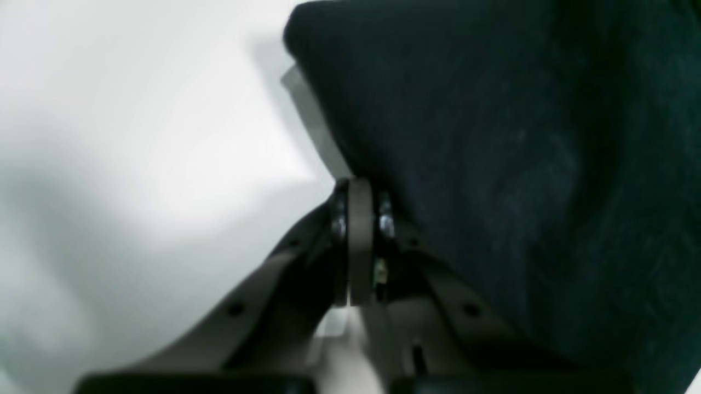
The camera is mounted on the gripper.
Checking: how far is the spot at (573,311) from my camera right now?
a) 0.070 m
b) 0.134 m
b
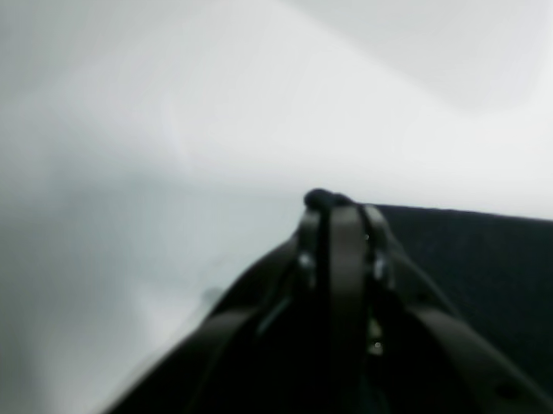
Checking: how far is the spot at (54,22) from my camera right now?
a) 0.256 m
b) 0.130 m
a
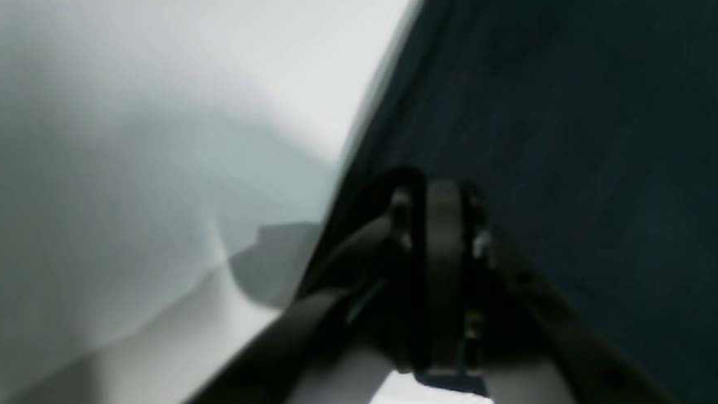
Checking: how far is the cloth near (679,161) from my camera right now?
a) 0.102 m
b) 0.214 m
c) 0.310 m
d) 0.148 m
b
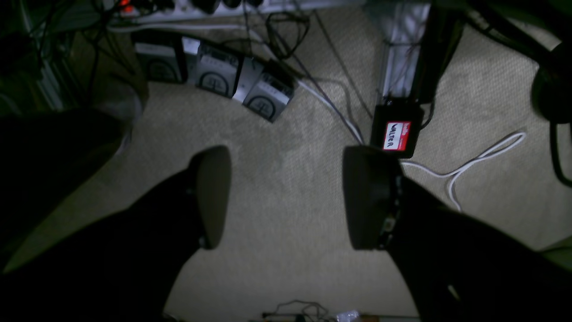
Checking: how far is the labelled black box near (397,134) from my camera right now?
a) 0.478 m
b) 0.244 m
a
